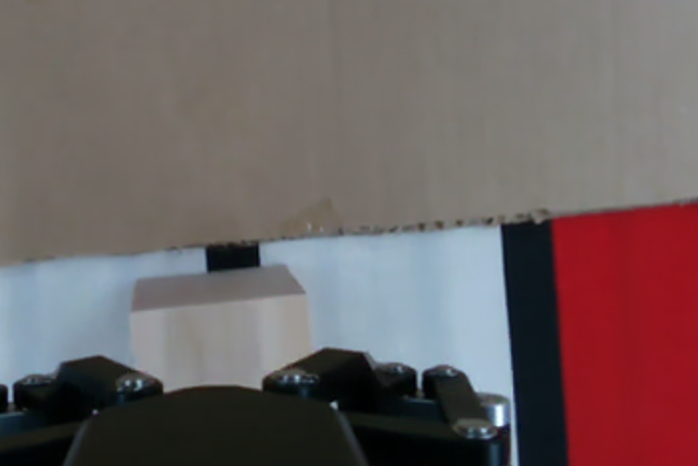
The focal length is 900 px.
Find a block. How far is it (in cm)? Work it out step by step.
Pixel: (221, 331)
Edges: (131, 339), (310, 322)
Size in pixels = sqrt((310 - 131)^2 + (339 - 322)^2) = 180 px
True size ≈ 6.0 cm
Distance = focal length * true size / size in pixels = 900 * 6.0 / 180 = 30.0 cm
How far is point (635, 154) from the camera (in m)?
0.36
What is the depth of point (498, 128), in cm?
35.3
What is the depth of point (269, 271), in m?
0.35
